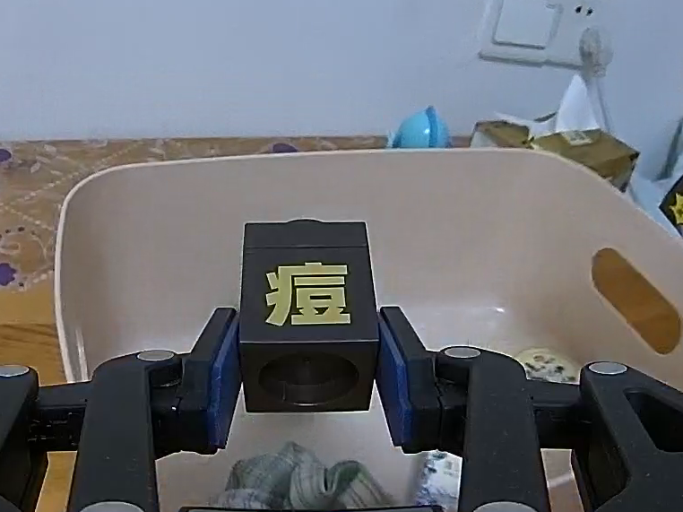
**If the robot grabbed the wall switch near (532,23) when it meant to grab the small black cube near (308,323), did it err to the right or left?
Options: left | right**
right

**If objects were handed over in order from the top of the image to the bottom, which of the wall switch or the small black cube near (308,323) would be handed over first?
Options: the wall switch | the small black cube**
the wall switch

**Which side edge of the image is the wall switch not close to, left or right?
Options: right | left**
left

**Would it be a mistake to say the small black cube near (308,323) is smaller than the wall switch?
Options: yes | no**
no

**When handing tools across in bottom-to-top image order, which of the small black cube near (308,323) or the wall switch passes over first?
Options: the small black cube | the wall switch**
the small black cube

